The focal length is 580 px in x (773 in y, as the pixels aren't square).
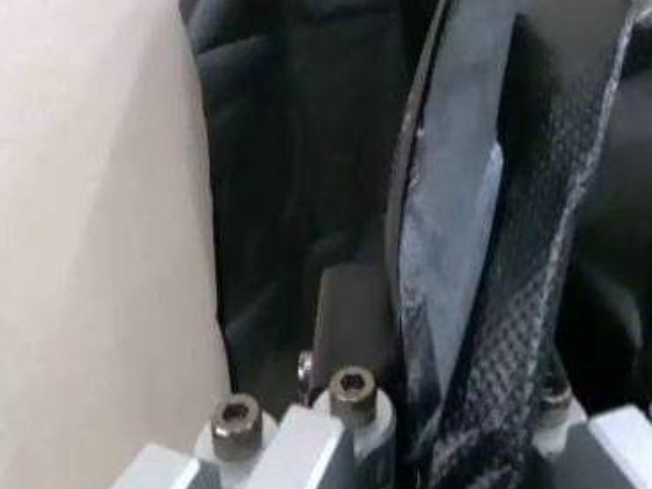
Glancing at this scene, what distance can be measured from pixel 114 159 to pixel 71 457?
0.159 m

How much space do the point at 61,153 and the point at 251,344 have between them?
0.482 feet

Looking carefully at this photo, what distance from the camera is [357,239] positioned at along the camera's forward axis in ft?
1.437

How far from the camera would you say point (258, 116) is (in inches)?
14.17

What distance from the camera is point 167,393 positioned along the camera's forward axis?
16.72 inches

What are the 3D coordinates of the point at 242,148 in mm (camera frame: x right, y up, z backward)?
(-49, 42, -349)

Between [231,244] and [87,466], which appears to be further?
[87,466]

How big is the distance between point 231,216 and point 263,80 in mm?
67

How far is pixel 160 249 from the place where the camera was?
403mm

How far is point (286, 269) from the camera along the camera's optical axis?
40.2 cm

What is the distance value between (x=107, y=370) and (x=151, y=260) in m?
0.065

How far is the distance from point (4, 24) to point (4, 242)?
0.097 m

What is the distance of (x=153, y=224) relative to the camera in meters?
0.399

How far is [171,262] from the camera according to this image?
16.07 inches

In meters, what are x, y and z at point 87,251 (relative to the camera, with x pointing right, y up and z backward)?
(-0.154, -0.004, -0.386)

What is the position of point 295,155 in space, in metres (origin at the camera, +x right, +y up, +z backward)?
(-0.019, 0.045, -0.397)

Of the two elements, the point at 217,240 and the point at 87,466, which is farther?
the point at 87,466

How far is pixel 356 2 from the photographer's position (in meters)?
0.406

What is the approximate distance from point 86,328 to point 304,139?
0.174 meters

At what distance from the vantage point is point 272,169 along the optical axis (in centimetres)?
37.8
